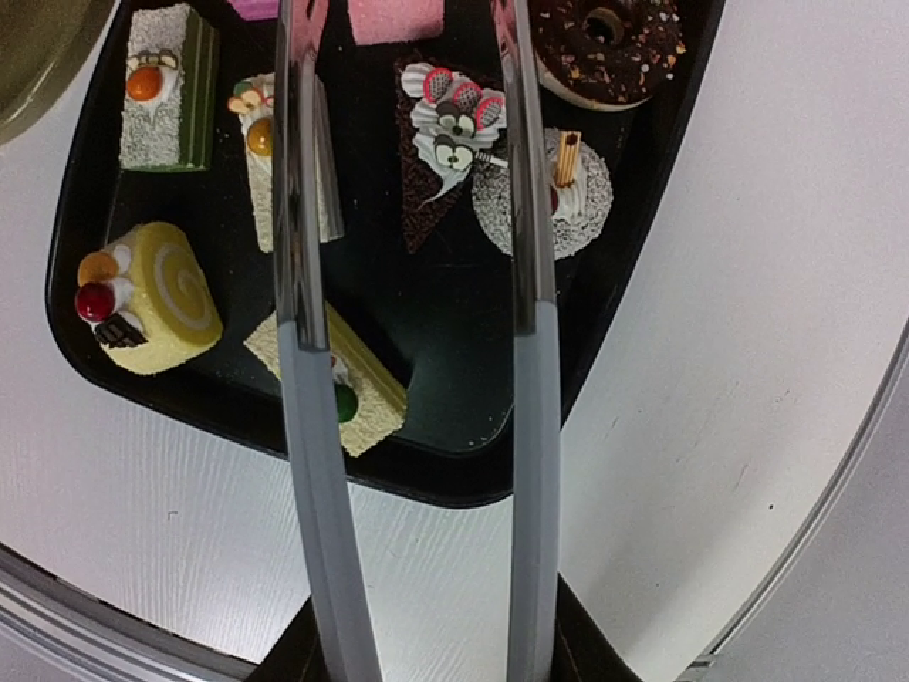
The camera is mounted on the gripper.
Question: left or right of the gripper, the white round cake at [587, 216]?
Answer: right

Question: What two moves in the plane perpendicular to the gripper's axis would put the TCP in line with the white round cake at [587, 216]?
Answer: right by 5.5 centimeters and up by 5.3 centimeters

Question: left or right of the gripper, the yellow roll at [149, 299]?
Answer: left

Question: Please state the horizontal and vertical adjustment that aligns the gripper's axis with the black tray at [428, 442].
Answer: left by 0.6 centimeters and down by 5.5 centimeters

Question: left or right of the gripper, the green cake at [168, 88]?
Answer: left

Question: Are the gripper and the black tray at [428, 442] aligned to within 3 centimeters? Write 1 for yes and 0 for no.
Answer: 0

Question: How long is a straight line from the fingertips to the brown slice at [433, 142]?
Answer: 13.3 centimeters

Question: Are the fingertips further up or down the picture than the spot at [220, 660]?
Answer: up

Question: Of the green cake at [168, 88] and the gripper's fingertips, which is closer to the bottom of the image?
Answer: the gripper's fingertips

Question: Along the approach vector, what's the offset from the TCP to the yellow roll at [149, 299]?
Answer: 8.5 centimeters

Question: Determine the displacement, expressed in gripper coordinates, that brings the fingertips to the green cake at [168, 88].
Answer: left by 9.8 centimeters, up by 10.7 centimeters and forward by 10.7 centimeters

